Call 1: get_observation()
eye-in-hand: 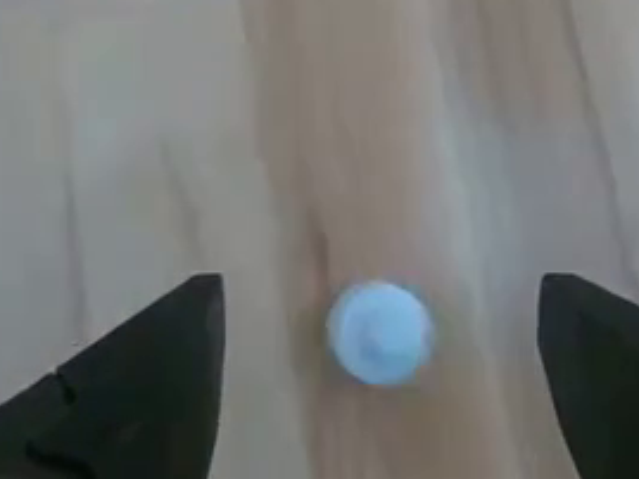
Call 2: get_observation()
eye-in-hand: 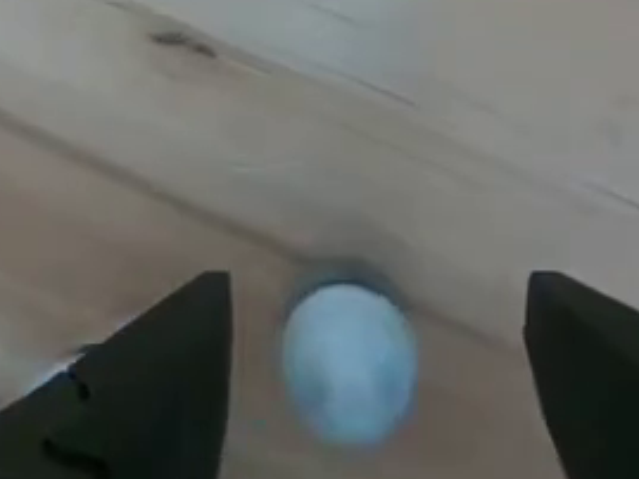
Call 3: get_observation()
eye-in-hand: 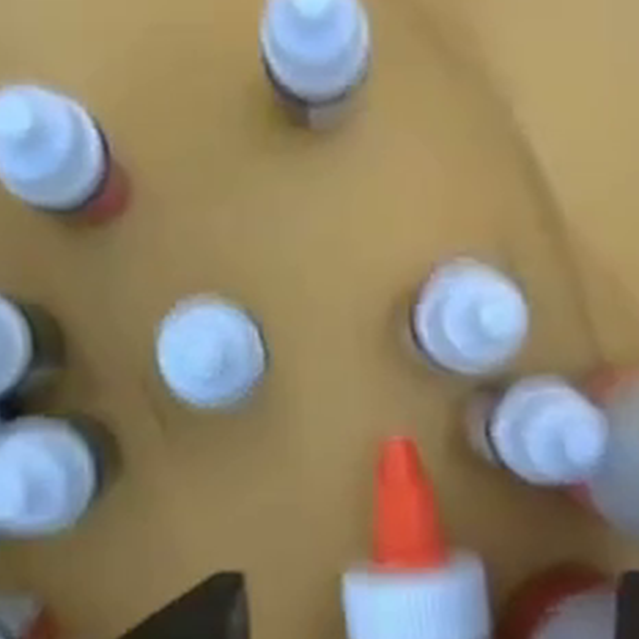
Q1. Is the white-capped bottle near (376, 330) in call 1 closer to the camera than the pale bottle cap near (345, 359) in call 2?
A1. no

